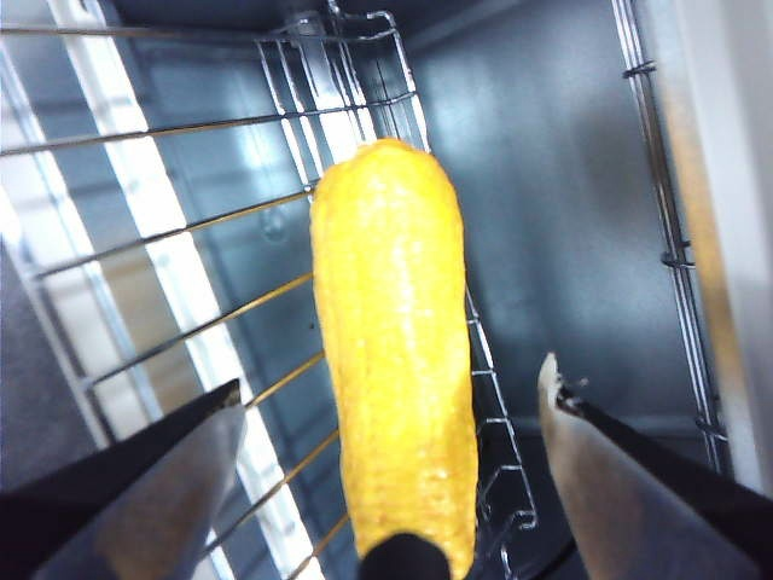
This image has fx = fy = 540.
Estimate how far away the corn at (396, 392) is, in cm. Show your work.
Physical size ~ 10.7 cm
Edge pixels: (380, 140), (405, 532)
Size in the image = sqrt((405 - 380)**2 + (532 - 140)**2) = 393 px
Distance from the camera = focal length * physical size / size in the image = 540 * 10.7 / 393 = 14.7 cm
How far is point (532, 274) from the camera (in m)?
0.308
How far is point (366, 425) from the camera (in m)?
0.151
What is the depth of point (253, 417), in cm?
22.9
